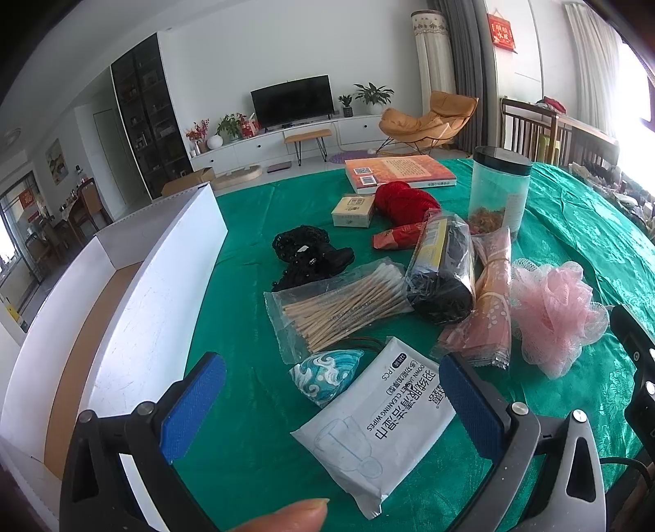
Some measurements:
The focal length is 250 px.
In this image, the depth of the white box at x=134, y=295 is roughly 0.162 m.
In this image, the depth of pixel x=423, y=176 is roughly 0.421 m.
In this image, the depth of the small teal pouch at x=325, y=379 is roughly 0.157 m.
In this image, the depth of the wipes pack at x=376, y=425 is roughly 0.141 m.
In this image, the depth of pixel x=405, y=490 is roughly 0.118 m.
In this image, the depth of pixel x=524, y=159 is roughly 0.222 m.
